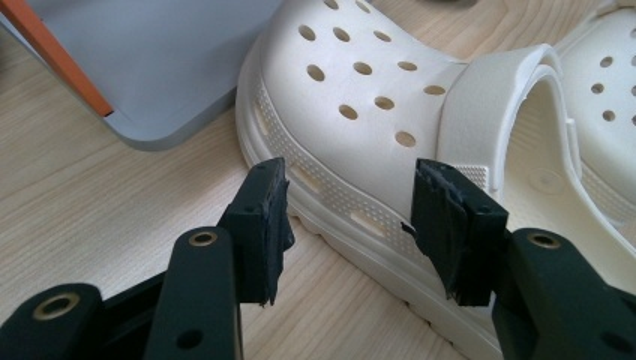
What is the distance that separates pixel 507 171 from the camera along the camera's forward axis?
0.181 m

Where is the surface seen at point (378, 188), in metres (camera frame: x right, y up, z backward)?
(0.026, -0.004, -0.136)

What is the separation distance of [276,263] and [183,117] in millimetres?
128

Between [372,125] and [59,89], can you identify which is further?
[59,89]

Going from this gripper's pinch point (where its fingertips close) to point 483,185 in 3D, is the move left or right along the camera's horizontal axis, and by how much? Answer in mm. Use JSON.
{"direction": "right", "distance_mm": 44}

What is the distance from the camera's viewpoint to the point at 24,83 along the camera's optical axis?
7.24 inches

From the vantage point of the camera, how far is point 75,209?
0.163 meters

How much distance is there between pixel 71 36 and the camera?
19.2 centimetres

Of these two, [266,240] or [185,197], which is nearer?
[266,240]

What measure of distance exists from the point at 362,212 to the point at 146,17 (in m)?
0.188

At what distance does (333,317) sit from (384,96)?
0.366ft

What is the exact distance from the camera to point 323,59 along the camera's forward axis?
14.8 centimetres

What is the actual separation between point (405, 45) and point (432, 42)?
0.127 metres

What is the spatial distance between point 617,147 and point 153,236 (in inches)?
9.98

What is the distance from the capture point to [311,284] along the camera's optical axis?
17.0 cm

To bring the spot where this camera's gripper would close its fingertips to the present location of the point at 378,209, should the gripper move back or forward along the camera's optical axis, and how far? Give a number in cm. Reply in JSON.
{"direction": "forward", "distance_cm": 2.7}

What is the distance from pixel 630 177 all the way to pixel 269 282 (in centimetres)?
21.0

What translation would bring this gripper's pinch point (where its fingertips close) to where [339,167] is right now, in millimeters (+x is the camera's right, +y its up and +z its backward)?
(-1, 12, -28)

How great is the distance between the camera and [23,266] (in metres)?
0.149

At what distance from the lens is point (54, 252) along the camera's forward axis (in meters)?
0.153

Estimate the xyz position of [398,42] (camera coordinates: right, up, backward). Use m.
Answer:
(0.040, 0.067, -0.159)

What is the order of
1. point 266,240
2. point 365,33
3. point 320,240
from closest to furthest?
point 266,240 < point 365,33 < point 320,240

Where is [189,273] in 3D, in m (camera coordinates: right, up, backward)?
(-0.024, -0.018, -0.061)

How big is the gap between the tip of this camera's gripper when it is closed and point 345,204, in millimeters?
36

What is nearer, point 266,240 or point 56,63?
point 266,240

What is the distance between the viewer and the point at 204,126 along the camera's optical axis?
19.4 cm

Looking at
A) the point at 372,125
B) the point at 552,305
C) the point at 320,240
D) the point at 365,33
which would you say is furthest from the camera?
the point at 320,240
